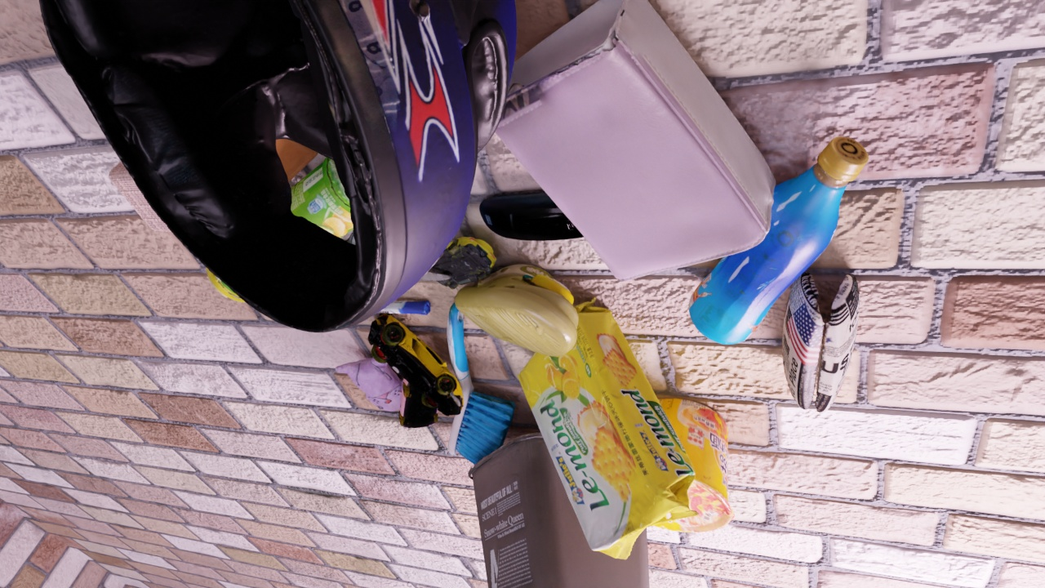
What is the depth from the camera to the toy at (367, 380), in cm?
100.8
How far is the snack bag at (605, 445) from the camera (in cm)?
78.2
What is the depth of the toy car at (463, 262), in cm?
77.7
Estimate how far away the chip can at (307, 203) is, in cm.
75.4
